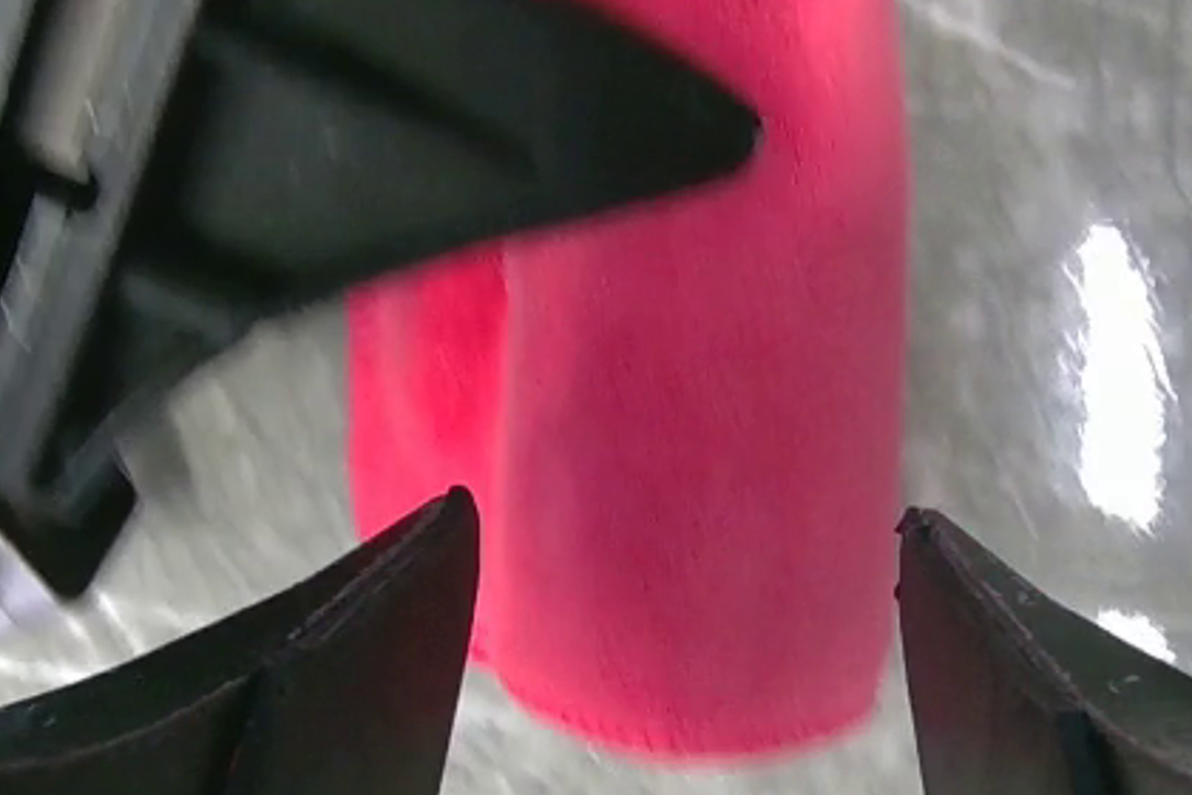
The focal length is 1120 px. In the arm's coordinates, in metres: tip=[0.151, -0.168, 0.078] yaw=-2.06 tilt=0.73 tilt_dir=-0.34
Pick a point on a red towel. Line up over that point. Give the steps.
Red towel: pixel (657, 387)
Spot straight below the gripper: (706, 497)
Gap right in the picture ≈ -0.008 m
Gap up in the picture ≈ 0.016 m
Picture right, in the arm's axes = (cos(yaw), sin(yaw)) = (cos(-2.06), sin(-2.06)) = (-0.470, -0.883)
Picture up, in the arm's axes = (-sin(yaw), cos(yaw)) = (0.883, -0.470)
Move = gap right × picture right + gap up × picture up = -0.008 × (-0.470, -0.883) + 0.016 × (0.883, -0.470) = (0.018, 0.000) m
Goal = tip + move = (0.151, -0.168) + (0.018, 0.000) = (0.169, -0.168) m
Length of the move = √(0.018² + 0.000²) = 0.018 m
Lined up before moving (within 0.02 m)? 0.018 < 0.02, so yes
